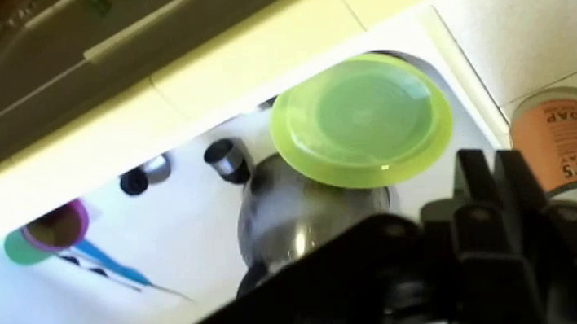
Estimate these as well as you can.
d(the point at 302,50, the green bowl at 365,121): 22.3 centimetres
spatial distance the point at 27,63 to the point at 125,78: 39.0 centimetres
camera-nearest of the green bowl at 365,121 and the point at 556,295: The point at 556,295
the point at 27,63 depth from viewpoint: 82.4 centimetres
additional distance the point at 63,152 beyond the point at 557,41: 12.6 centimetres
the point at 125,78 z distance from camera: 49.7 centimetres
